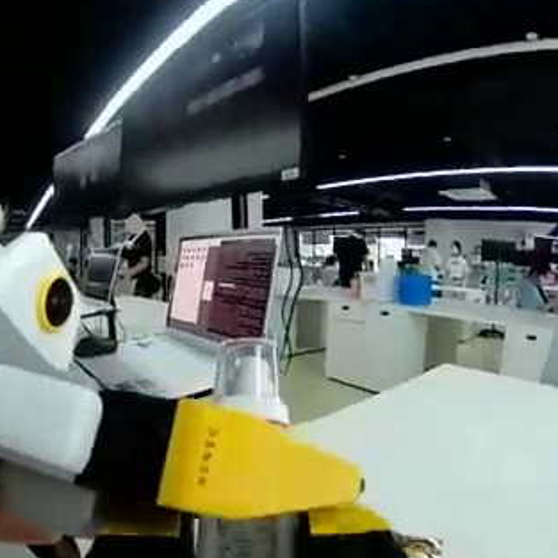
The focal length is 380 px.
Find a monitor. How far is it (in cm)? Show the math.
Position in the image: (225, 271)
Opposite edges: (214, 340), (230, 234)
Size in the image = sqrt((230 - 214)**2 + (340 - 234)**2) = 107 px
Real size ~ 21.2 cm
Depth = focal length * real size / size in the image = 380 * 21.2 / 107 = 75.3 cm
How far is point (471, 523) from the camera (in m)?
0.377
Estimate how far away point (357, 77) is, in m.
2.520
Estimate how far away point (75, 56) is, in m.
2.064
